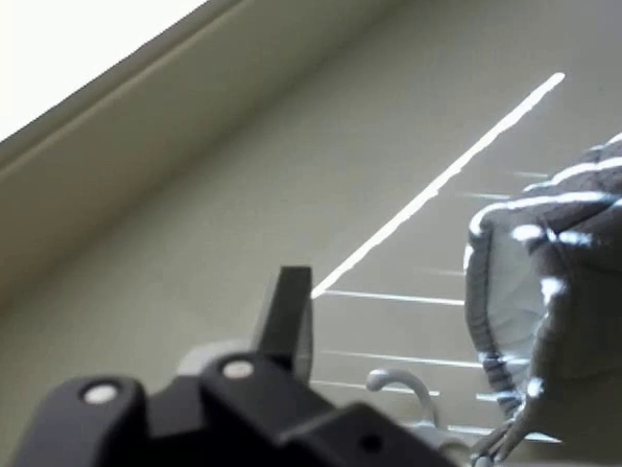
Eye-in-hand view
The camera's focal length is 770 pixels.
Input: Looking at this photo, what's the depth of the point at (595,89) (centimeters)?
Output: Maybe 45.5 centimeters.
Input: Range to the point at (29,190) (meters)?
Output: The camera is 0.391 meters from the point at (29,190).
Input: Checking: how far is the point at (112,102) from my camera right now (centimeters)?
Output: Its depth is about 39.0 centimeters.
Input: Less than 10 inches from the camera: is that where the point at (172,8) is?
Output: no
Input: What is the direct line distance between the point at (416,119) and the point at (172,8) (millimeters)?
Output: Looks like 157 millimeters.
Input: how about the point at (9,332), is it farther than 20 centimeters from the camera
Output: yes
